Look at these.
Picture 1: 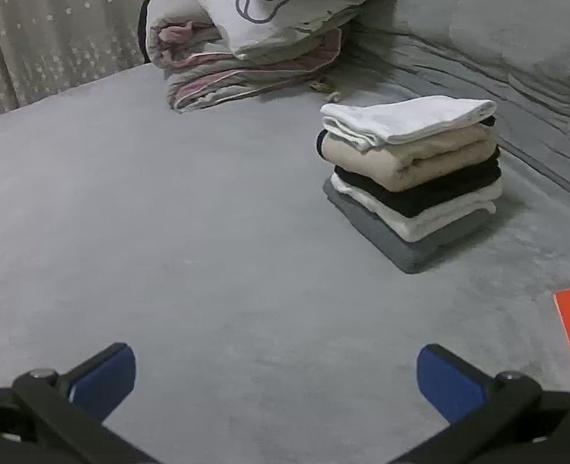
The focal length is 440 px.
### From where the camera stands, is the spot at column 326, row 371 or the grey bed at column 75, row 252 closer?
the spot at column 326, row 371

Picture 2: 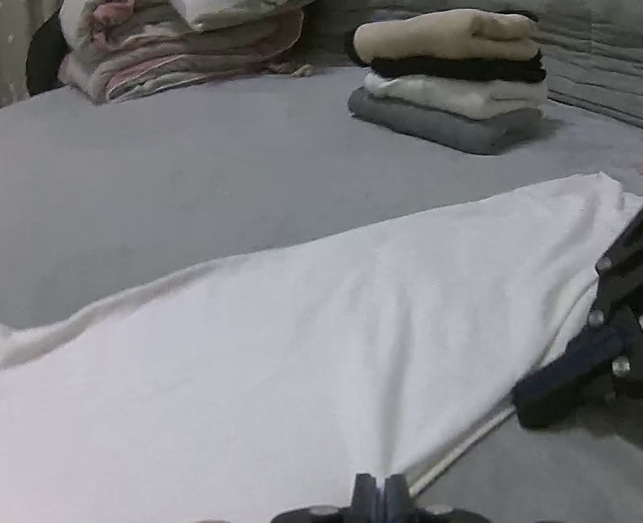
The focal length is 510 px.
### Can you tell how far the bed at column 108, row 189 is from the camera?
about 43.3 cm

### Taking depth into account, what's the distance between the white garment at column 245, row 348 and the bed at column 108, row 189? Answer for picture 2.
about 28.5 cm

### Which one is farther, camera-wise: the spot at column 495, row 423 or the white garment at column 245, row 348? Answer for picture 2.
the white garment at column 245, row 348

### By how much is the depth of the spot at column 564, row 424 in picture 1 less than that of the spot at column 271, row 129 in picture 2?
52.1 cm

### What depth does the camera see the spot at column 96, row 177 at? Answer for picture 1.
about 74.2 cm

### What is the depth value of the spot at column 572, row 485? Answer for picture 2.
about 15.1 cm

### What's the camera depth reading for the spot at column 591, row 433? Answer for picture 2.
about 17.1 cm

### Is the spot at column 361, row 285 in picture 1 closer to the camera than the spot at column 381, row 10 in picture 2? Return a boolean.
true

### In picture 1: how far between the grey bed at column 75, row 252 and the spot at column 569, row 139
about 77.3 cm

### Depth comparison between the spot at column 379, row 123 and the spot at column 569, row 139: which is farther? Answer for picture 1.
the spot at column 569, row 139

